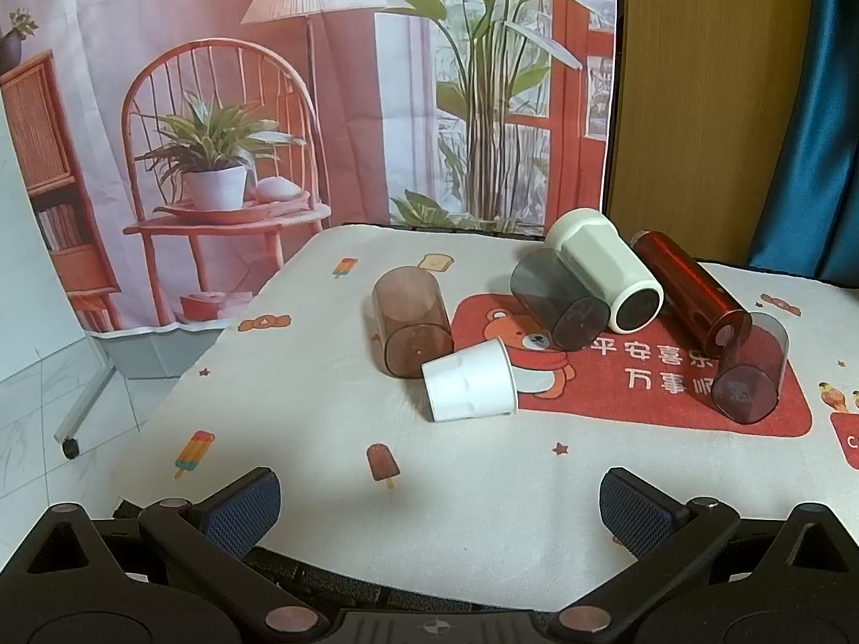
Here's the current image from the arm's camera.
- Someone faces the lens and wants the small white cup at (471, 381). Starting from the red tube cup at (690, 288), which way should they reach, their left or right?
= right
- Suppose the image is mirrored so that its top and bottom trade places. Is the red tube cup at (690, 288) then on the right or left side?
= right
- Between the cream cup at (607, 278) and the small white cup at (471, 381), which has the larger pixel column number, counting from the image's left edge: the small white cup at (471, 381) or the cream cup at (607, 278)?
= the cream cup
